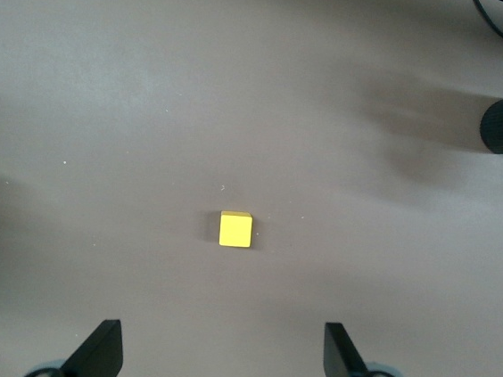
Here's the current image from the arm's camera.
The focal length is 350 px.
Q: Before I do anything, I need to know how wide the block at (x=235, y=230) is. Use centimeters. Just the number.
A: 5.4
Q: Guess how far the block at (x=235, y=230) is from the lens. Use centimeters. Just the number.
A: 55.0
